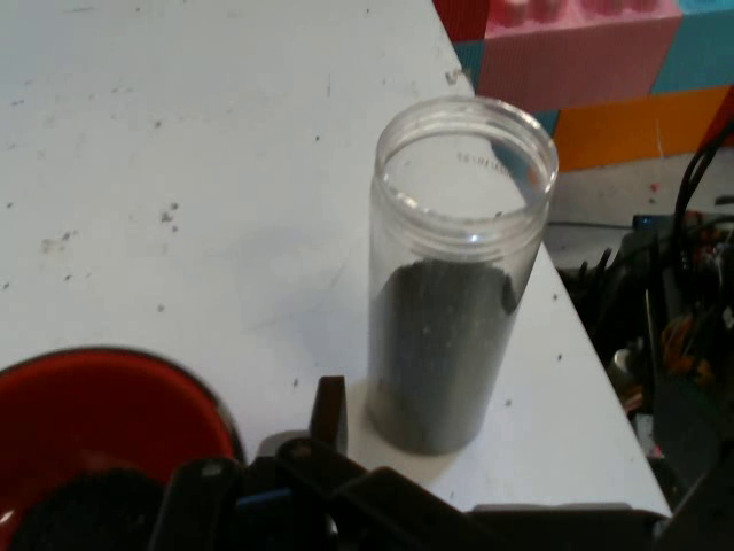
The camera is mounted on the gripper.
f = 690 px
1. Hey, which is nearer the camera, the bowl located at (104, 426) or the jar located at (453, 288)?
The jar
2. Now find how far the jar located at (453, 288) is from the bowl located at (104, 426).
0.203 m
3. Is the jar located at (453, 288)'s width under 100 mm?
Yes
